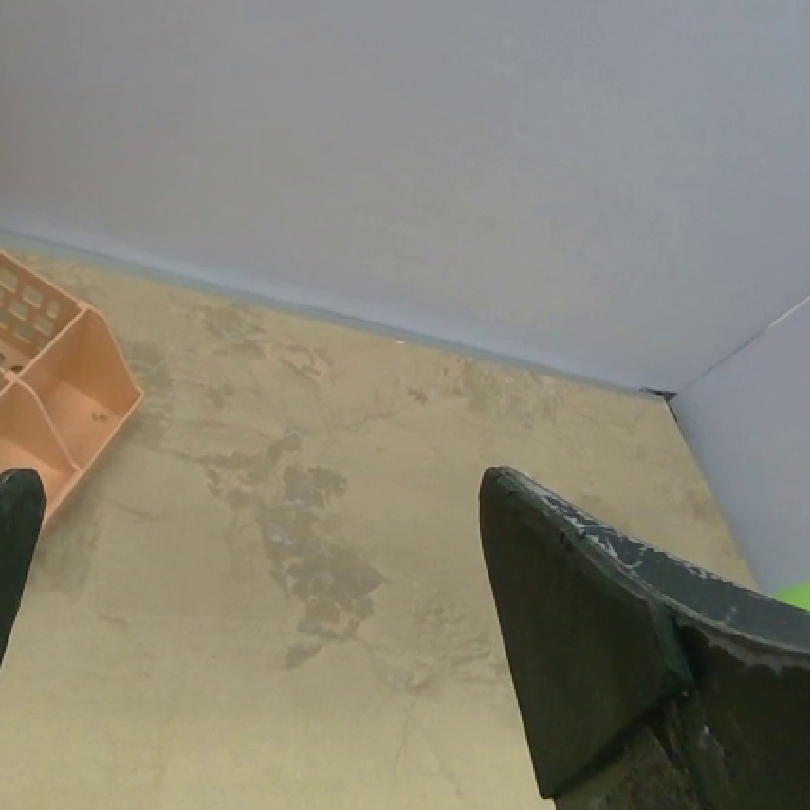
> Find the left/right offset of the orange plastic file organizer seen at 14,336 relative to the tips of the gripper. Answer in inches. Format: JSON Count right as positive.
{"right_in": -7.9}
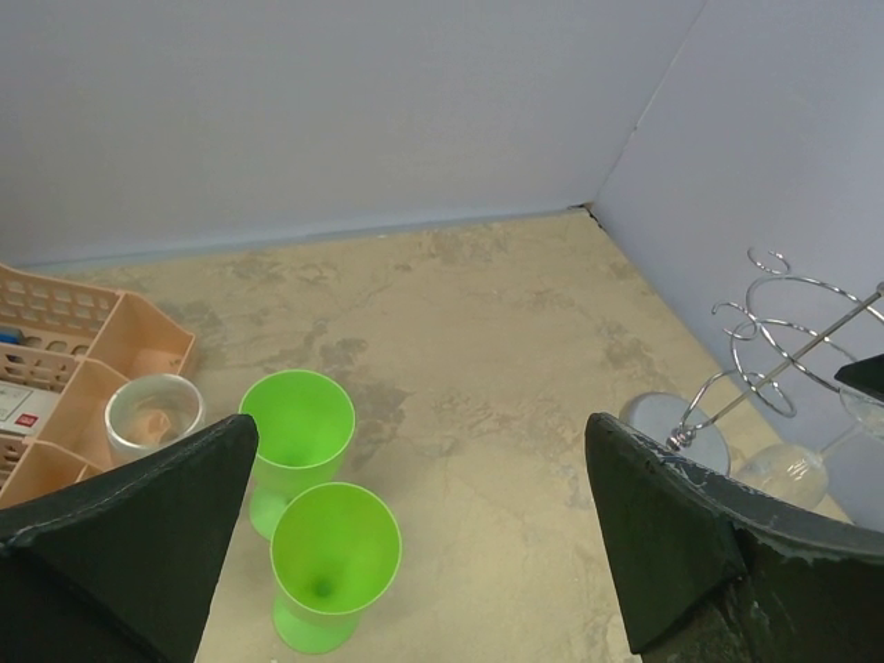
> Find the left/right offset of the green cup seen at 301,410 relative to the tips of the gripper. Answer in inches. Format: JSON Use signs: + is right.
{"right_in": -4.4}
